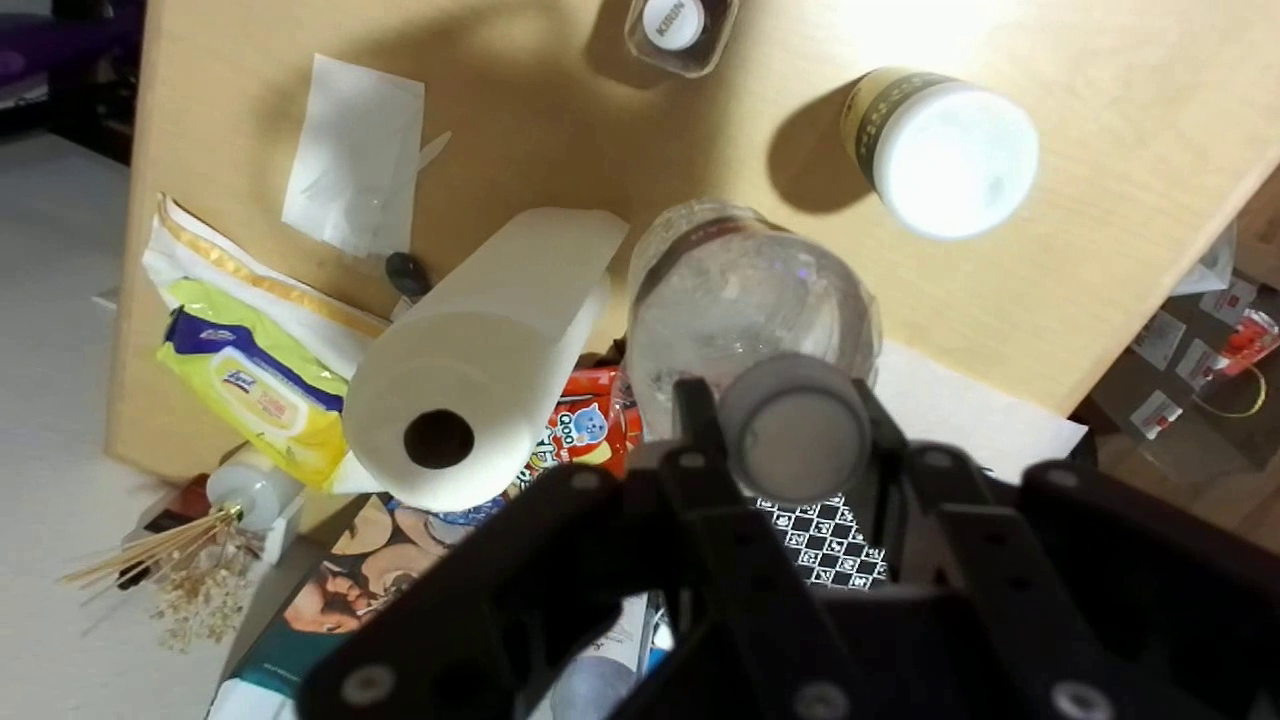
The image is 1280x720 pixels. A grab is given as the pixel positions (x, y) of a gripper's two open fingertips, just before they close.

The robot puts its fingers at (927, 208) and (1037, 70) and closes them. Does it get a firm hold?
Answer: No

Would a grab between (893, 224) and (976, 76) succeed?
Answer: Yes

